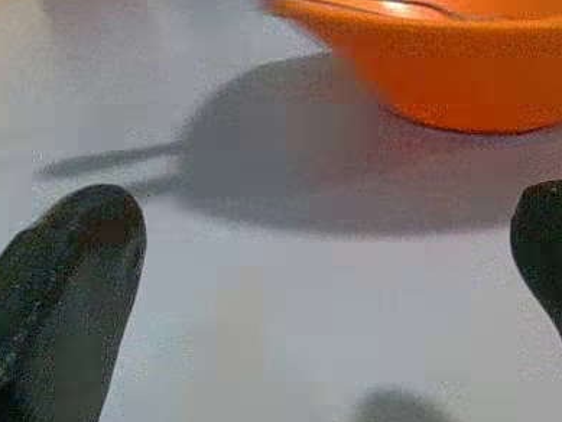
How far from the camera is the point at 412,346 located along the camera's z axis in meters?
0.138

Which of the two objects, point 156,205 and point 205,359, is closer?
point 205,359

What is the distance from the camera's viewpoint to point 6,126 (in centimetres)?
30.2

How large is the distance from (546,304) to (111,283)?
0.225 ft

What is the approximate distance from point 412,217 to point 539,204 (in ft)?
0.285

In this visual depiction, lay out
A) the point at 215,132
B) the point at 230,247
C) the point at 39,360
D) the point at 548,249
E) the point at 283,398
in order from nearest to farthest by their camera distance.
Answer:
the point at 39,360 < the point at 548,249 < the point at 283,398 < the point at 230,247 < the point at 215,132

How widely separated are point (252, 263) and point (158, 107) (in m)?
0.148

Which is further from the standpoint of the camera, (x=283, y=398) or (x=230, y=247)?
(x=230, y=247)

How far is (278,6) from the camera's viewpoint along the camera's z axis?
0.624ft

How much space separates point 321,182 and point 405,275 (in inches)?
2.29

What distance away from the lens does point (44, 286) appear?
6.7 centimetres

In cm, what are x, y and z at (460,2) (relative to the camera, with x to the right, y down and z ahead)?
(9.2, -10.7, 29.1)

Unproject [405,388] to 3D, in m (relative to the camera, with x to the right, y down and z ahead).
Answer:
(0.027, 0.038, 0.129)

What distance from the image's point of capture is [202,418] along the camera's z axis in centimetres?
12.8

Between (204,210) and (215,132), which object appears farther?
(215,132)

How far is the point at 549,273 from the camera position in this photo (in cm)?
9.3

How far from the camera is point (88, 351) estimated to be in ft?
0.255

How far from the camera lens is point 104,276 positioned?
8.3 centimetres

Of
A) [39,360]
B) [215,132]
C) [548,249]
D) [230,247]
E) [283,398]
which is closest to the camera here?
[39,360]

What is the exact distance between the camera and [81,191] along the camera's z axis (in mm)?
90

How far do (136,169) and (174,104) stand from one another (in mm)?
69

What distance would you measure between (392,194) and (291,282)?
0.173 ft

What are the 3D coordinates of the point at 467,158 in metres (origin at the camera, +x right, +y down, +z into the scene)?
(0.067, -0.019, 0.208)
